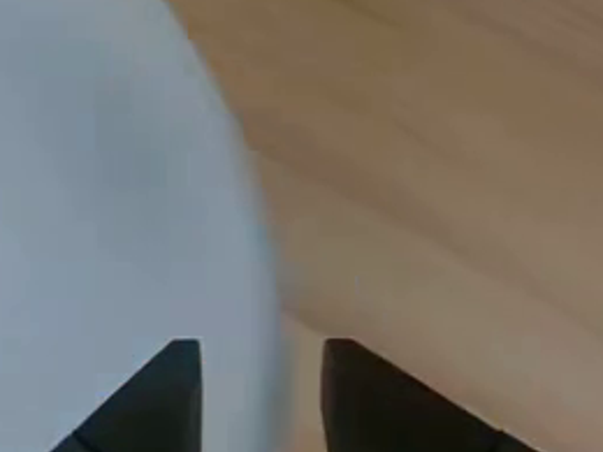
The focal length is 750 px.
1. What's the depth to the spot at pixel (362, 12) (cm)? Reply in plain English.
About 15.9 cm.
2. Say the depth of the spot at pixel (379, 144). Answer in cm. Reply in plain English.
Estimated at 16.6 cm.
3. depth from camera for the spot at pixel (362, 177)
Answer in cm. Reply in plain English.
I'd estimate 16.8 cm.
